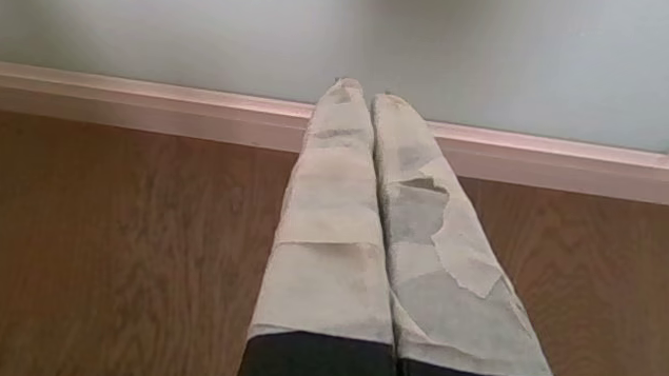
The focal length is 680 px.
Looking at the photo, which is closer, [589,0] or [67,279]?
[589,0]

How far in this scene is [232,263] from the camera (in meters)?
0.680

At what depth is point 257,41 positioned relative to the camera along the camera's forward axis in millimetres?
577

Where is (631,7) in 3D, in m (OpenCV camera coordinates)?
(0.215, -0.131, 0.493)

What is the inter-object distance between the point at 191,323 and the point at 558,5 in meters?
0.430

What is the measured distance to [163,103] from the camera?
0.683 metres

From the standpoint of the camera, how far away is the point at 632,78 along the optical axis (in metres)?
0.571

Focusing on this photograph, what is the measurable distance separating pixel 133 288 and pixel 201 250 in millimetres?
75

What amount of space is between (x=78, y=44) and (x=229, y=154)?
19.2 cm

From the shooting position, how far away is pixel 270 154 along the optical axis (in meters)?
0.728

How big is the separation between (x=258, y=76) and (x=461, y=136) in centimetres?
20.9

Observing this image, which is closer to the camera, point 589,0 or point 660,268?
point 589,0

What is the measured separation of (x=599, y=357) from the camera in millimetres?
694

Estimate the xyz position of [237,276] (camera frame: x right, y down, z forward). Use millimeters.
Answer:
(-97, 87, 676)

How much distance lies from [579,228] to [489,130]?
0.546 ft

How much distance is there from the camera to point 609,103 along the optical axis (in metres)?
0.606

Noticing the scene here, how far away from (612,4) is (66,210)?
0.535 metres

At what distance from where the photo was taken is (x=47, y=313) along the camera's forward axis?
2.115 feet

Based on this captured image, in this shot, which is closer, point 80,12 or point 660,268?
point 80,12

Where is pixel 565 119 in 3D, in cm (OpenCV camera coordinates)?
(21.4, -6.5, 63.8)

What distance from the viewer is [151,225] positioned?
687 mm
